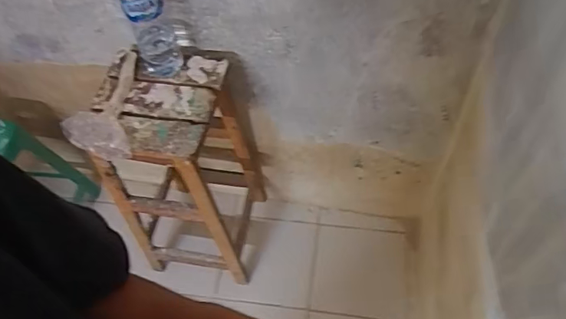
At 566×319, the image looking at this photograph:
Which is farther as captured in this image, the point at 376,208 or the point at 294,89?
the point at 376,208

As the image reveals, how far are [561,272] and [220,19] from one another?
855 millimetres

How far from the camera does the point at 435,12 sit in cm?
99.2

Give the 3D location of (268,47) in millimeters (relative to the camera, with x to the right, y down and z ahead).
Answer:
(-33, -262, 1158)

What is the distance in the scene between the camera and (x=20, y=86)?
4.996ft

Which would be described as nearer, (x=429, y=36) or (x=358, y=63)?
(x=429, y=36)

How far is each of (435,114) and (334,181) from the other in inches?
17.13

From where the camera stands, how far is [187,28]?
1166 mm

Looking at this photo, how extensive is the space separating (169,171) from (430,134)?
900 mm

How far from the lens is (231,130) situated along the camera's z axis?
1389 millimetres

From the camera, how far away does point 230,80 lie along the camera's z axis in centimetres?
126.6

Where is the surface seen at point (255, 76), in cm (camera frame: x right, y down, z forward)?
(-6.9, -21.0, 124.1)

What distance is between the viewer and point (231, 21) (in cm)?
112.3

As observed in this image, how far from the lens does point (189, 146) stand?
3.382 feet

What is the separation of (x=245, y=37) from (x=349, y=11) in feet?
0.841

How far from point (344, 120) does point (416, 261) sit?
0.503 meters

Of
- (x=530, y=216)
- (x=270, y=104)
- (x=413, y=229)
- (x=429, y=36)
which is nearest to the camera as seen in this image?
(x=530, y=216)

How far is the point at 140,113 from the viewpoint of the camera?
1.105 meters

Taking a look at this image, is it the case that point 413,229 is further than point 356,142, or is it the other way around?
point 413,229

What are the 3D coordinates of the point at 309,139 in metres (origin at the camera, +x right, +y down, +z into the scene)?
(0.075, -0.058, 1.403)

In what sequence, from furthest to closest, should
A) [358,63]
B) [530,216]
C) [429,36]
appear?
[358,63], [429,36], [530,216]

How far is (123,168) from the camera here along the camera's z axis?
1.673 metres

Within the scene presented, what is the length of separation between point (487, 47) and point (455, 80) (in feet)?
0.358
